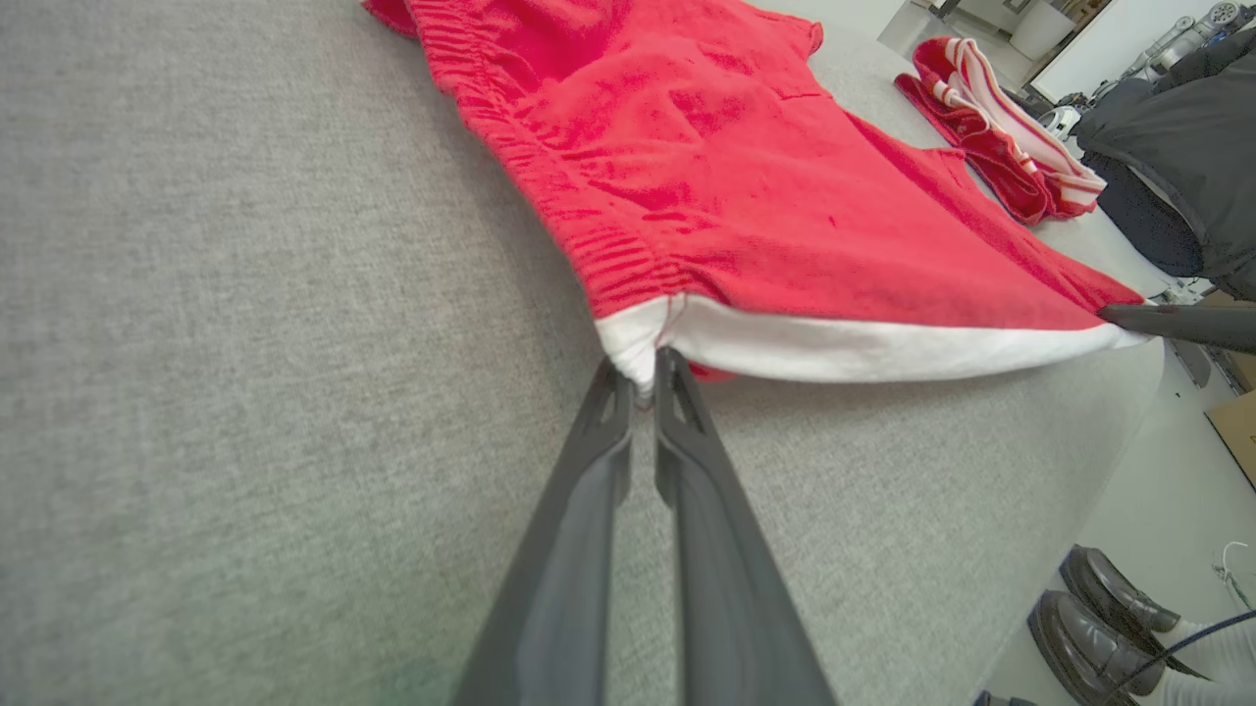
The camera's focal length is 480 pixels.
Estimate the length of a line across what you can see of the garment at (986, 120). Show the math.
Actual span ≈ 17.7 cm
Endpoints: (919, 46), (1074, 216)
Apparent span = √((1074 − 919)² + (216 − 46)²) = 230 px
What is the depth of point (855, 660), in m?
0.13
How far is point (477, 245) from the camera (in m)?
0.13
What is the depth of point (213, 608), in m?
0.08
